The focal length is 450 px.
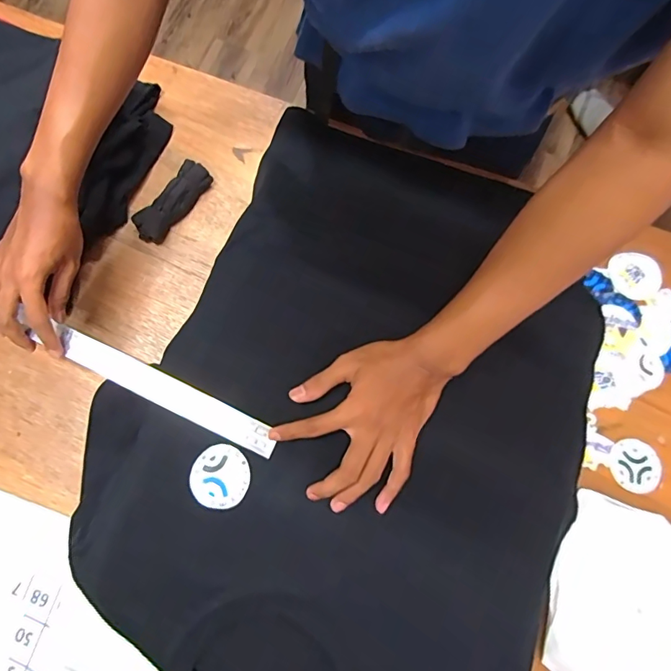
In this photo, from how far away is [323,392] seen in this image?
458 millimetres

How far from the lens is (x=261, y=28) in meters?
1.560

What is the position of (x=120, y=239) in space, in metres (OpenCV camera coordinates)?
(-0.299, -0.133, 0.576)

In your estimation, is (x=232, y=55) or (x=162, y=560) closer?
(x=162, y=560)

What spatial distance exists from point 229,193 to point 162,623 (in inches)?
19.68

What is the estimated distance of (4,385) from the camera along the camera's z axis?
0.522 metres

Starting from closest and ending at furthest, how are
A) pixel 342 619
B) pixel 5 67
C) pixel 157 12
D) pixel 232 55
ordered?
pixel 157 12 → pixel 342 619 → pixel 5 67 → pixel 232 55

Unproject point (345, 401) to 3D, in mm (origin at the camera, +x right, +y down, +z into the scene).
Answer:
(6, 60, 443)

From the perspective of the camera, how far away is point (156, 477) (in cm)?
44.6

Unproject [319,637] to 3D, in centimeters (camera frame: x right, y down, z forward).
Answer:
(-1.9, 27.2, 44.7)

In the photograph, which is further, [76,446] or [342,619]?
[76,446]

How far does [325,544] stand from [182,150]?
54.1 cm

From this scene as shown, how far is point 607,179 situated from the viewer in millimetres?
350

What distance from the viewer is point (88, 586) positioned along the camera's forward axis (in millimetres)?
419

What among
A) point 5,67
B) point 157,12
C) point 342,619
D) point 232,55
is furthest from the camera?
point 232,55

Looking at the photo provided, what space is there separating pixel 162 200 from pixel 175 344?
216mm

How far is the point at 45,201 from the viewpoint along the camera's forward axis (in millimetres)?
397

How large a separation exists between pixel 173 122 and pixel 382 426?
531mm

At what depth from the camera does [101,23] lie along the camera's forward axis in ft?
1.148

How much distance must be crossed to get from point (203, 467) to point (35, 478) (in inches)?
9.61

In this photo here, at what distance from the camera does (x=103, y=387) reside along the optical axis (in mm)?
535

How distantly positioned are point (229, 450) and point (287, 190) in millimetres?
318

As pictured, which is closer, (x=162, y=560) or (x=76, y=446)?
(x=162, y=560)
